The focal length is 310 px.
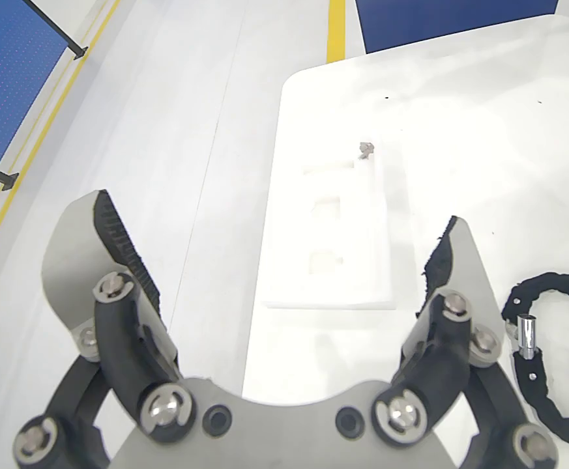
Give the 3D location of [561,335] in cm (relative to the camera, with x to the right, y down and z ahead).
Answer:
(33.5, 12.3, 37.0)

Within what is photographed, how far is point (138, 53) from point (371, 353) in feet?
9.568

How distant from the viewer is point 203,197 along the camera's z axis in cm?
152.8

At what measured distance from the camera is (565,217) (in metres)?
0.411

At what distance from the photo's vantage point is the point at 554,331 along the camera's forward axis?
37.4 centimetres

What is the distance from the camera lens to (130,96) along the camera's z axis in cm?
219.4

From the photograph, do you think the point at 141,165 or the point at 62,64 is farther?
the point at 62,64

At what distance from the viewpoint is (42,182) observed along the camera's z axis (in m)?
2.192

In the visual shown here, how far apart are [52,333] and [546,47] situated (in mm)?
2110

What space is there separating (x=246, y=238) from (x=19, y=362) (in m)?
1.354

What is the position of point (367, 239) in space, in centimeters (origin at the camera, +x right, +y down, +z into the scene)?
(12.3, 0.7, 46.8)

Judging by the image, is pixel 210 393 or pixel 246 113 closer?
pixel 210 393

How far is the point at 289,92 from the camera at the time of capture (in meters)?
0.706

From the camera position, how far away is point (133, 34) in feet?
8.665

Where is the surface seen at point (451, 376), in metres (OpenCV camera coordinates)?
(0.037, 0.031, 0.070)

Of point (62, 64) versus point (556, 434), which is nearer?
point (556, 434)

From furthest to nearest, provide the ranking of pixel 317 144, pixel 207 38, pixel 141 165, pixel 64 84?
pixel 64 84 → pixel 207 38 → pixel 141 165 → pixel 317 144

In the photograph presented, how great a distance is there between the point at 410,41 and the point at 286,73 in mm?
1105

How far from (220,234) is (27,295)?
1.264m

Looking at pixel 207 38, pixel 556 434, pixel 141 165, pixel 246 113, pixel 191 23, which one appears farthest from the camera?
pixel 191 23

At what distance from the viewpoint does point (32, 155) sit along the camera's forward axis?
7.994 feet

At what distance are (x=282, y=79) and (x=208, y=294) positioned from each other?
1.193 metres

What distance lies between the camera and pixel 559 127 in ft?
1.489
